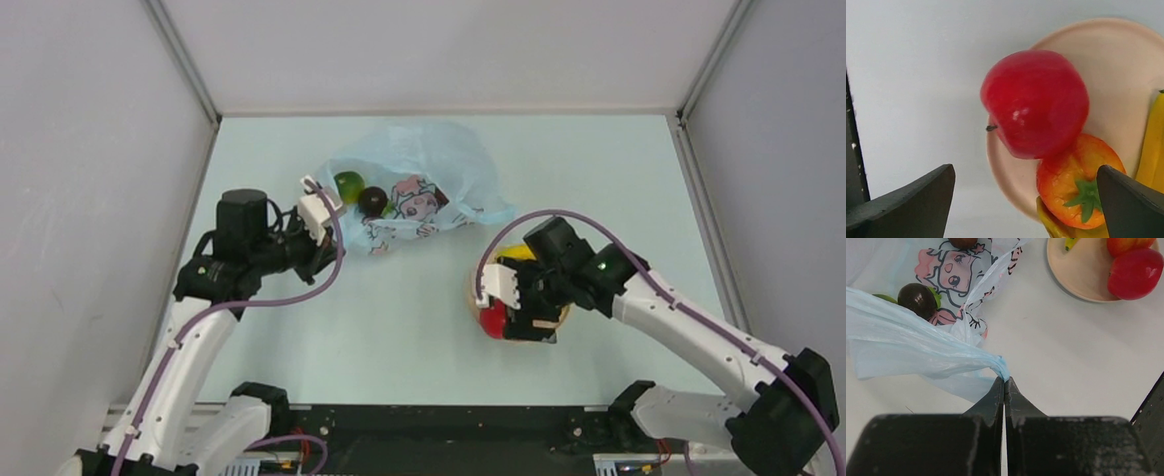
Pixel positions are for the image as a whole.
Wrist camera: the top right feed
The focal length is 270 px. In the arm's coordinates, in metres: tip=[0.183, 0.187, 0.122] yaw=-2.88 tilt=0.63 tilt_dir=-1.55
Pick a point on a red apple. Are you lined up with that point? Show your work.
Red apple: pixel (1035, 103)
Going straight down, the gripper lands at: (1014, 145)
Gap right in the picture ≈ 0.013 m
Gap up in the picture ≈ 0.030 m
Picture right, in the arm's axes = (cos(yaw), sin(yaw)) = (cos(-2.88), sin(-2.88)) = (-0.966, -0.259)
Picture up, in the arm's axes = (-sin(yaw), cos(yaw)) = (0.259, -0.966)
Move = gap right × picture right + gap up × picture up = 0.013 × (-0.966, -0.259) + 0.030 × (0.259, -0.966) = (-0.005, -0.032) m
Goal = tip + move = (0.183, 0.187) + (-0.005, -0.032) = (0.178, 0.155) m
Distance to move = √((-0.005)² + (-0.032)²) = 0.032 m
Lined up (within 0.02 m)? 0.032 ≥ 0.02, so no
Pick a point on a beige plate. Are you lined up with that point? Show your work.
Beige plate: pixel (1114, 62)
Going straight down, the gripper lands at: (1014, 145)
Gap right in the picture ≈ 0.102 m
Gap up in the picture ≈ 0.053 m
Picture right, in the arm's axes = (cos(yaw), sin(yaw)) = (cos(-2.88), sin(-2.88)) = (-0.966, -0.259)
Picture up, in the arm's axes = (-sin(yaw), cos(yaw)) = (0.259, -0.966)
Move = gap right × picture right + gap up × picture up = 0.102 × (-0.966, -0.259) + 0.053 × (0.259, -0.966) = (-0.085, -0.078) m
Goal = tip + move = (0.183, 0.187) + (-0.085, -0.078) = (0.098, 0.109) m
Distance to move = √((-0.085)² + (-0.078)²) = 0.115 m
Lined up (within 0.02 m)? 0.115 ≥ 0.02, so no
